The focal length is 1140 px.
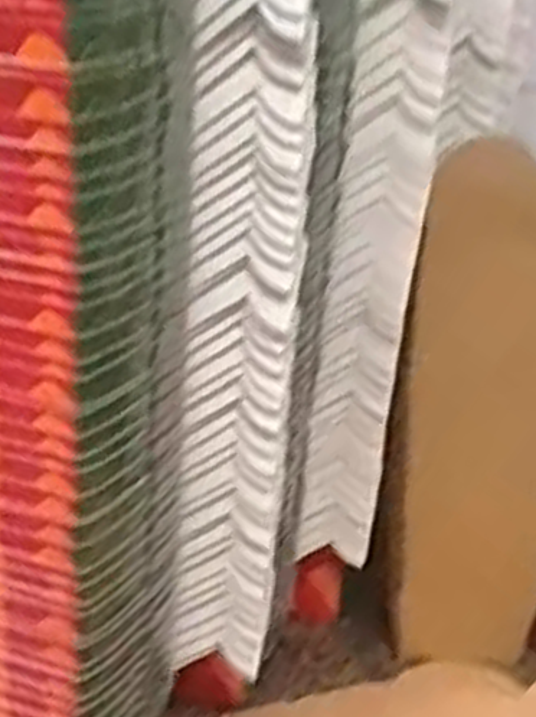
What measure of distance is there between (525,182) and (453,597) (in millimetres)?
308

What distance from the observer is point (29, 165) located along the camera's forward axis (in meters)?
0.489

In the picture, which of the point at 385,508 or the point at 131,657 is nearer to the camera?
the point at 131,657

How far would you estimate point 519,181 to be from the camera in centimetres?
72.2

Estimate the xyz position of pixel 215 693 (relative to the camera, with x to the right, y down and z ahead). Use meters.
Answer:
(-0.036, 0.227, 0.754)

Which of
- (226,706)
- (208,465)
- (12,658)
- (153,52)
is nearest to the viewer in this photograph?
(153,52)

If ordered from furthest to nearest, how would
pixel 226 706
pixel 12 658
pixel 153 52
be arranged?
pixel 226 706
pixel 12 658
pixel 153 52

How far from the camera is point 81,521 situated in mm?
541

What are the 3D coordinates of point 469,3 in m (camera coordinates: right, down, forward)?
(0.138, -0.242, 0.812)

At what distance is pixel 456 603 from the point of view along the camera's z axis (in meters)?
0.835

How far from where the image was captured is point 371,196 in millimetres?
742

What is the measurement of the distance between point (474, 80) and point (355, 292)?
187mm

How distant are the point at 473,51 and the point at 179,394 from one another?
365 mm

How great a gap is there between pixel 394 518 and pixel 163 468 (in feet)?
0.850

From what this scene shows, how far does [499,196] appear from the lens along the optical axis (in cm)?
72.5

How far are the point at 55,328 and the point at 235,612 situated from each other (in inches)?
10.00

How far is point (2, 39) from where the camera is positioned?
0.467 m

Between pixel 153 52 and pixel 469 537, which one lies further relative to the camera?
pixel 469 537

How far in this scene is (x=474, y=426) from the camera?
781 millimetres

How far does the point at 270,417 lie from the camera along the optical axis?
0.623 m

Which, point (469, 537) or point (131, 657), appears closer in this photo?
point (131, 657)

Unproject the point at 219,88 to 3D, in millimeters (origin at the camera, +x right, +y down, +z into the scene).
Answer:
(-24, -132, 577)
